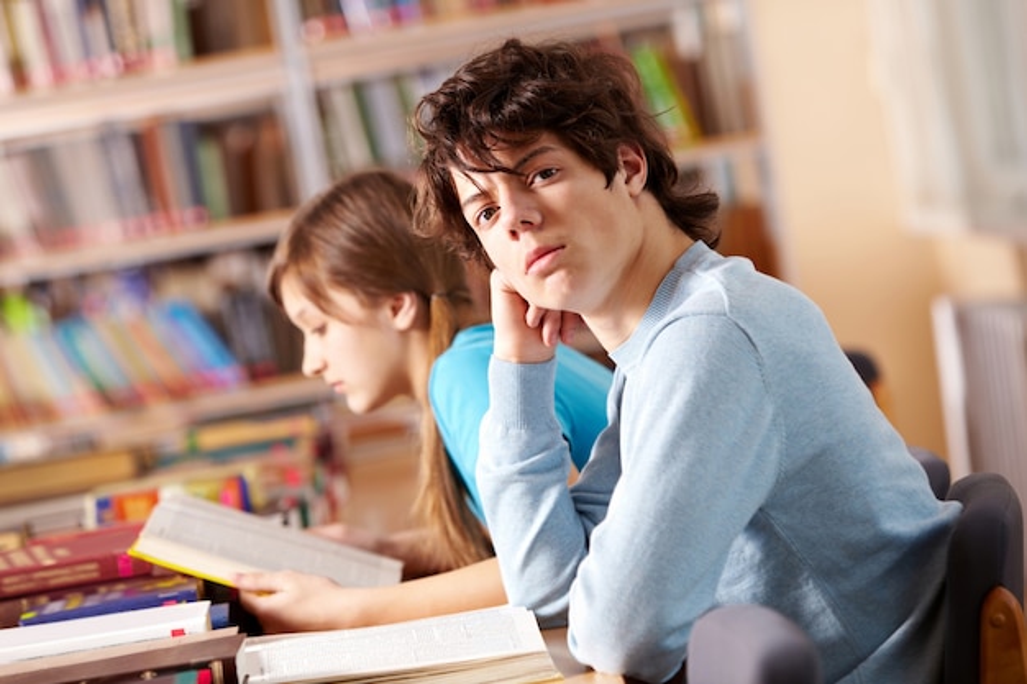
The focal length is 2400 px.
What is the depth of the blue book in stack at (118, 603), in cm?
251.9
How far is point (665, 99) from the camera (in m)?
5.38
